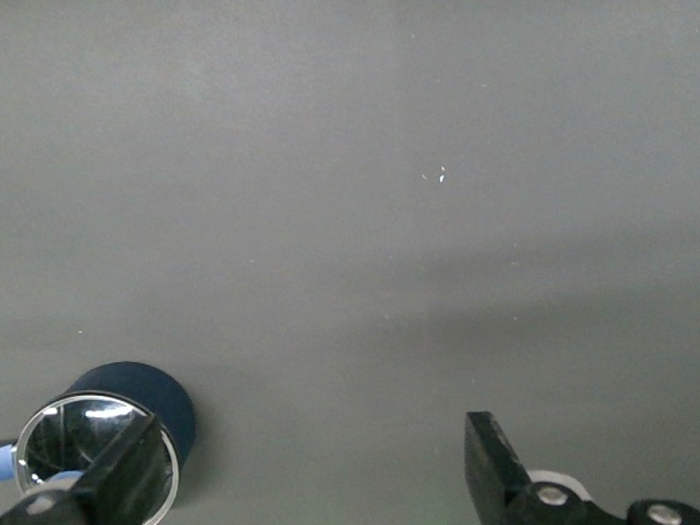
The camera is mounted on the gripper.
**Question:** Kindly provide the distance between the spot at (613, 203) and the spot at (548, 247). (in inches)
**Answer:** 3

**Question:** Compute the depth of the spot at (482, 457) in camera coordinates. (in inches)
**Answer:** 5

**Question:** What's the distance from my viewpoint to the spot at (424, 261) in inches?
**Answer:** 23

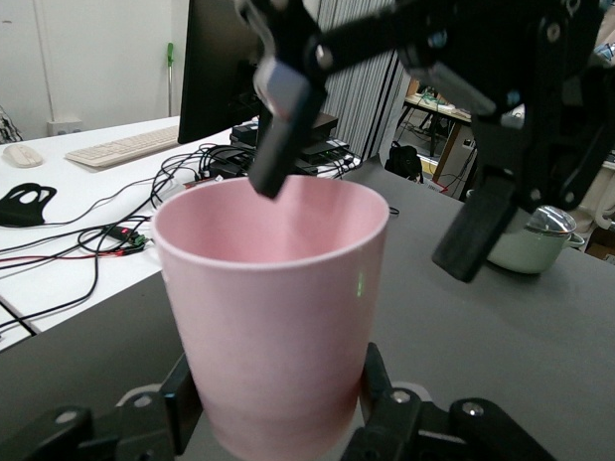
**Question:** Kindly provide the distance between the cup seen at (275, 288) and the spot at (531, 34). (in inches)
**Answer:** 5

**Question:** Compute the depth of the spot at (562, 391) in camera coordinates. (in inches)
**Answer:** 26

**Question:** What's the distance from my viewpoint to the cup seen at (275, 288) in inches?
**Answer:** 3

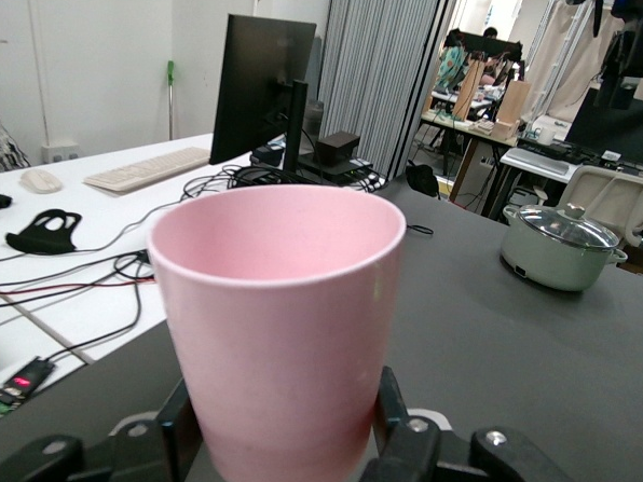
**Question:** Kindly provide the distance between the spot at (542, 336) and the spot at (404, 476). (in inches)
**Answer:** 35

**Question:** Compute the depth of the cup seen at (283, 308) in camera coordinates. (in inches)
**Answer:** 3

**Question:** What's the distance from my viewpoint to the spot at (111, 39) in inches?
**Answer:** 85

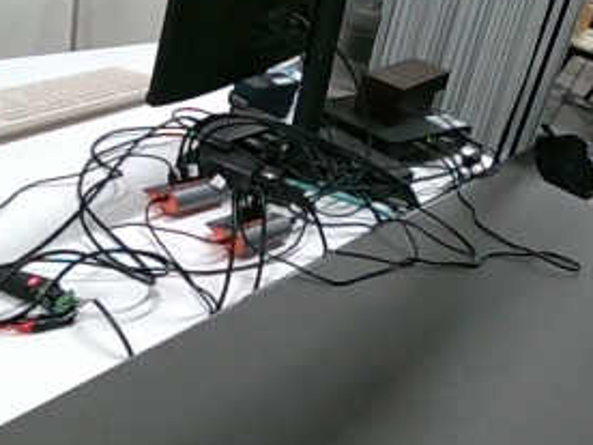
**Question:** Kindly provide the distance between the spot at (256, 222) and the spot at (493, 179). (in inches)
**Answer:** 21

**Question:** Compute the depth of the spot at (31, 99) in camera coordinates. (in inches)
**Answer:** 49

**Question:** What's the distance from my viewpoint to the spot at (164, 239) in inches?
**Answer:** 39

